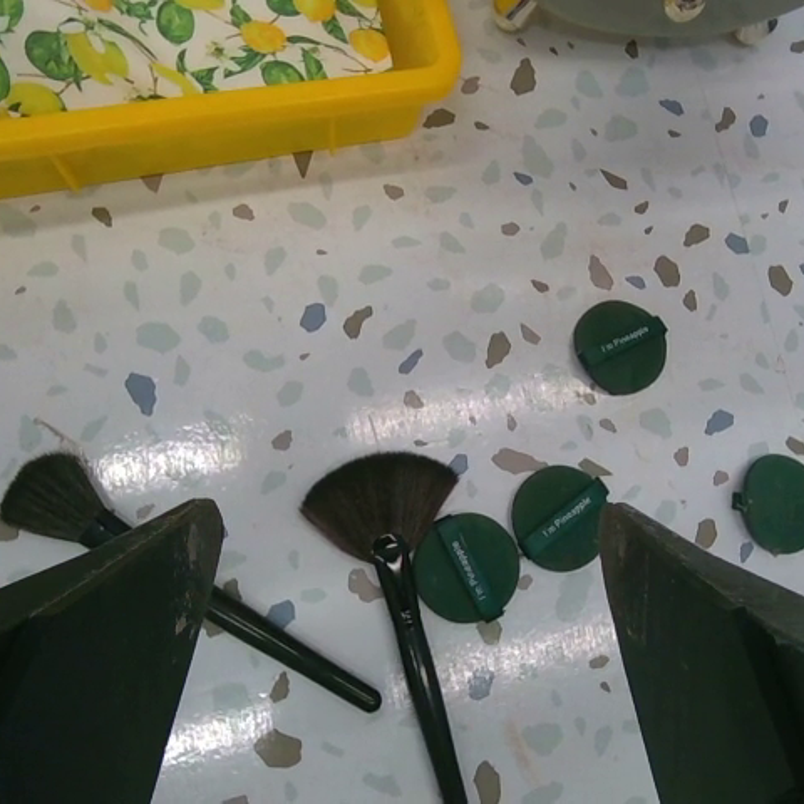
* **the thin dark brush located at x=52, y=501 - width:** 4 cm
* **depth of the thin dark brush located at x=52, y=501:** 28 cm
